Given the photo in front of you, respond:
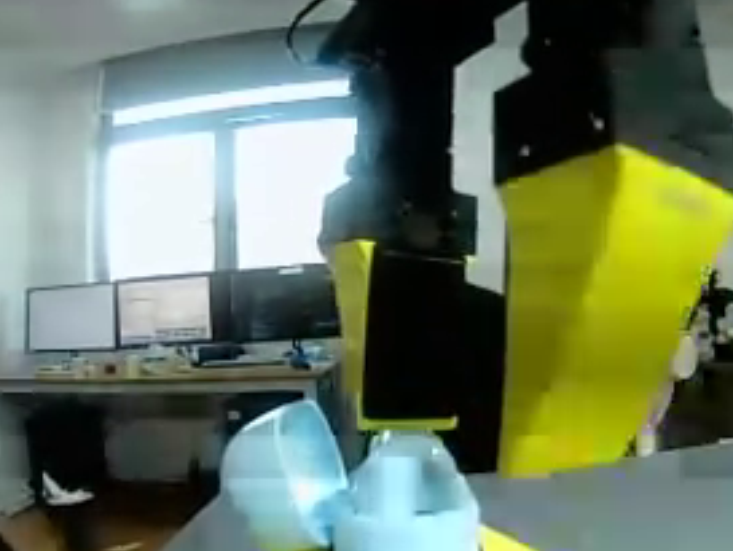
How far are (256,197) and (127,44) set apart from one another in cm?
121.3

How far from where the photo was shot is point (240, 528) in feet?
1.679

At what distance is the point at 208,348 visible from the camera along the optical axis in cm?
243.9

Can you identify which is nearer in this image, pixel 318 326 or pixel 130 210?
pixel 318 326

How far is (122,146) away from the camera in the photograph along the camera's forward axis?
3153 mm

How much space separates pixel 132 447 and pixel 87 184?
5.012ft

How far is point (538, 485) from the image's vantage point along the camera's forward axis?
1.906 feet

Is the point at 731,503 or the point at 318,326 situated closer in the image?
the point at 731,503

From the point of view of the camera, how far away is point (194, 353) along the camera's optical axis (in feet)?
7.889

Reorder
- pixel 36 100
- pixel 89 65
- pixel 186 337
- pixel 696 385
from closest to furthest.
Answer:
pixel 696 385
pixel 186 337
pixel 36 100
pixel 89 65

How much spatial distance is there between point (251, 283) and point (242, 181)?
29.61 inches

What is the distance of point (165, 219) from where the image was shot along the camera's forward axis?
121.41 inches

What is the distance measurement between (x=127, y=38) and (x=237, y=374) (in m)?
2.074

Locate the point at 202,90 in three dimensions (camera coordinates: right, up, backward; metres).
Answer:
(-0.943, 1.068, -3.033)

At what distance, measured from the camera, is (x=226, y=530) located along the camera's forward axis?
510 millimetres

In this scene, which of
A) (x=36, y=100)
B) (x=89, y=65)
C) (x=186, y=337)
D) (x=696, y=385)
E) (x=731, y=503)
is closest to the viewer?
(x=731, y=503)

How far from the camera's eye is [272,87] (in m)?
3.028

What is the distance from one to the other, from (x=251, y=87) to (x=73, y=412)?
6.610ft

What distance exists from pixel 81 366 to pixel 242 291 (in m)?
0.849

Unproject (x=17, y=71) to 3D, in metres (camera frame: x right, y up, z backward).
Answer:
(-1.967, 1.175, -2.593)

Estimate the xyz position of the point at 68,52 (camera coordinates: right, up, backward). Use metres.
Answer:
(-1.756, 1.329, -2.809)

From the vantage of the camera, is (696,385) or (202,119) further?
(202,119)

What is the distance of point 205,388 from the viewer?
6.807 ft
